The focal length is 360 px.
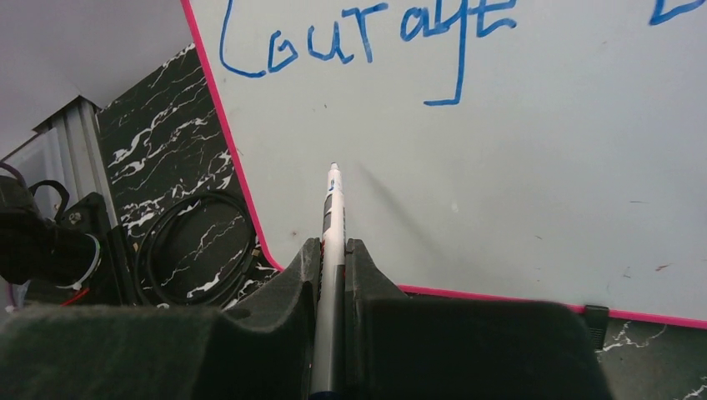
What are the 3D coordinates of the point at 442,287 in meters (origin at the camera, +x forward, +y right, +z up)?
(0.271, 0.066, -0.063)

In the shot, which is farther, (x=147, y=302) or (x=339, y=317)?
(x=147, y=302)

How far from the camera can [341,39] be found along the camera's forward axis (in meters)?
0.204

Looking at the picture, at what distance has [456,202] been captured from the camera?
232mm

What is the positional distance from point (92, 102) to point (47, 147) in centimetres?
9.7

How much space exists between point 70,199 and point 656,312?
2.110 feet

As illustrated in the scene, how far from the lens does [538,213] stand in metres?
0.218

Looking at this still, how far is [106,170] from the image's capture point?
49.1 centimetres

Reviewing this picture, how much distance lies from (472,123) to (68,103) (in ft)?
2.137

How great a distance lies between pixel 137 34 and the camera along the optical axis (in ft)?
1.808

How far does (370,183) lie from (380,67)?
0.076 meters

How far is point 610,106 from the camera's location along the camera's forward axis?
0.176 m

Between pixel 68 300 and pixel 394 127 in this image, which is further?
pixel 68 300

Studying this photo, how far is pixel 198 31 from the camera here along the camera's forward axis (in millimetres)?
231

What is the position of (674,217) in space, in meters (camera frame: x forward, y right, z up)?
(0.193, 0.173, -0.008)

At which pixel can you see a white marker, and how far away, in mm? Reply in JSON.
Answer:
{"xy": [333, 225], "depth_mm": 150}

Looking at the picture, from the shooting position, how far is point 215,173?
42.6 cm

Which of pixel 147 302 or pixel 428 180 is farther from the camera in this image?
pixel 147 302
